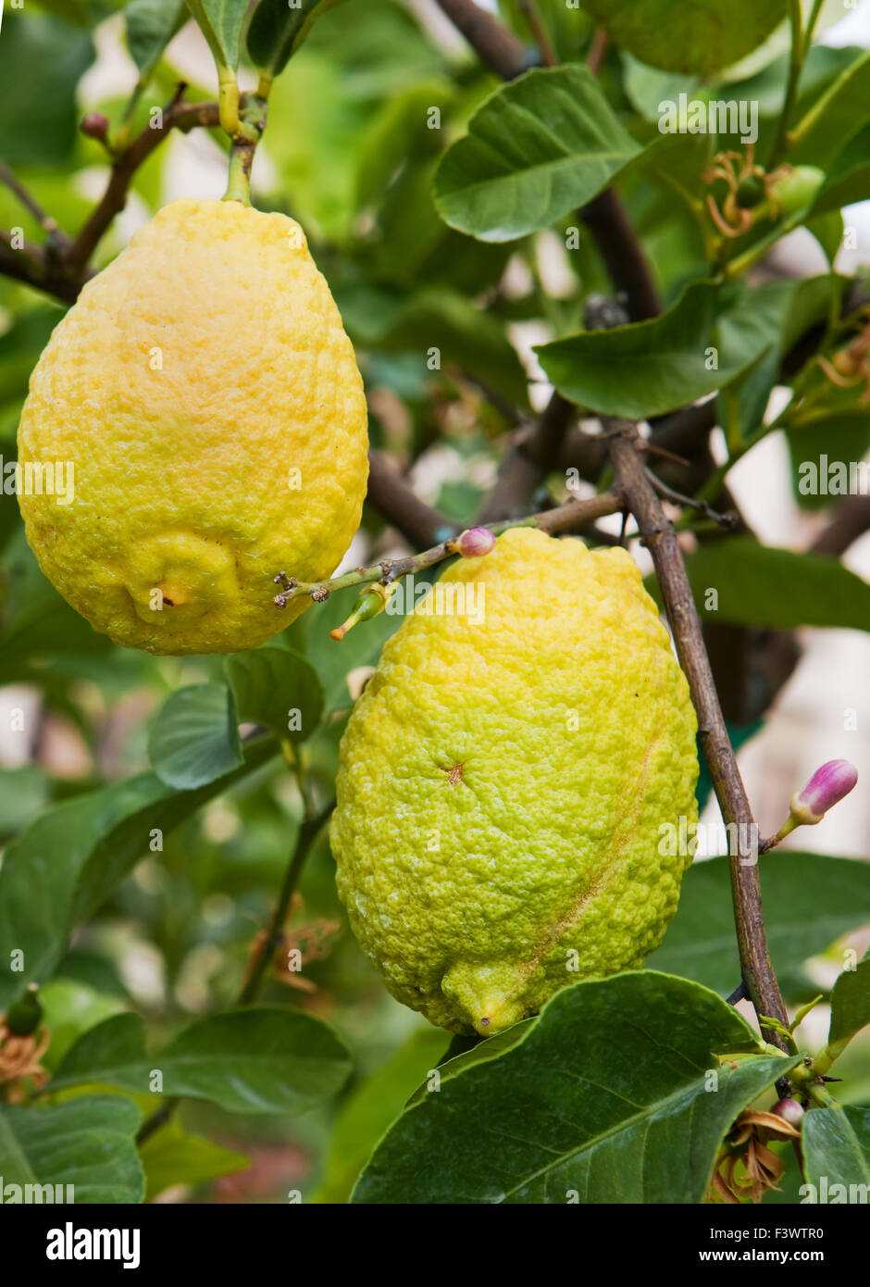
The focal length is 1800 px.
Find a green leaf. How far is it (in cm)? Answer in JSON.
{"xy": [584, 1105], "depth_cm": 34.7}
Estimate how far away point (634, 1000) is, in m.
0.340
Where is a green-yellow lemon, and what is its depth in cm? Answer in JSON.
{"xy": [517, 784], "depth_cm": 35.6}
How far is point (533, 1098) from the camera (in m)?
0.343
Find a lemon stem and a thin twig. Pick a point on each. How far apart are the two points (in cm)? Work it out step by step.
Lemon stem: at (244, 148), depth ≈ 37.1 cm
Thin twig: at (708, 719), depth ≈ 37.1 cm
Gap across the image ≈ 15.1 cm
Depth gap = 37.1 - 37.1 = 0.0 cm
Straight-line distance = √(gap across the image² + depth gap²) = √(15.1² + 0.0²) = 15.1 cm
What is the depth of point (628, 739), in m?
0.366
